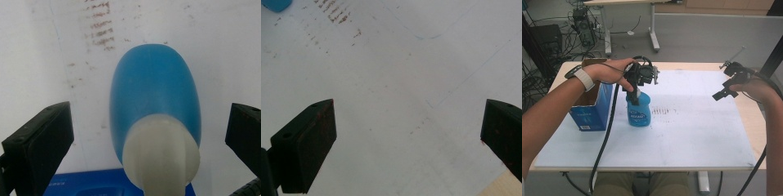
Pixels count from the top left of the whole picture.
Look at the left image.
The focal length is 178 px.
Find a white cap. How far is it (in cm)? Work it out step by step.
Position in the image: (162, 153)
Edges: (122, 154), (199, 154)
Size in pixels = 199 - 122 = 77 px
Physical size: about 3.2 cm
Distance from the camera = focal length * physical size / size in pixels = 178 * 3.2 / 77 = 7.4 cm
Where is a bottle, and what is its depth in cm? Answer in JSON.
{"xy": [155, 101], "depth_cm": 8.7}
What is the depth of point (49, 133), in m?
0.074
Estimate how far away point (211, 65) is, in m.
0.248
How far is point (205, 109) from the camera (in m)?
0.264
